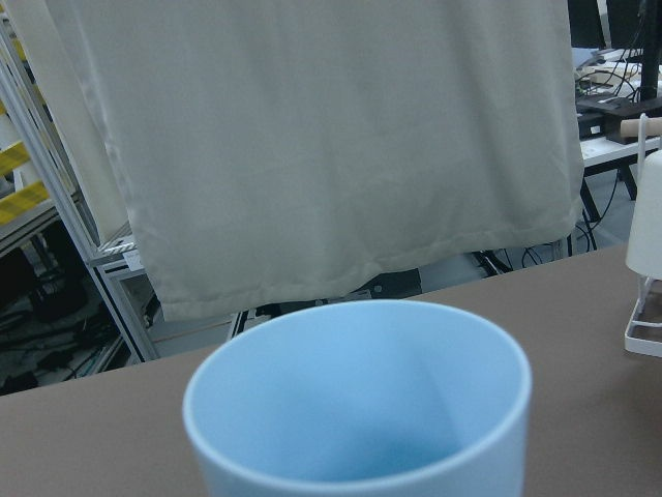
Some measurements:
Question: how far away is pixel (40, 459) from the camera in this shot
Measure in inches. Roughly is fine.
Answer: 19

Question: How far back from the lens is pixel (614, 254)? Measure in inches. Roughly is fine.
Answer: 21

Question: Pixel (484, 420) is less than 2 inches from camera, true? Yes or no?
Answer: No

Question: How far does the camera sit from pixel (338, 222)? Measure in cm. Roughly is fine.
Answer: 111

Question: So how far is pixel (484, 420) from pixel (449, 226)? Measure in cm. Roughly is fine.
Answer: 101

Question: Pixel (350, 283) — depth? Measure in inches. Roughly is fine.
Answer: 46

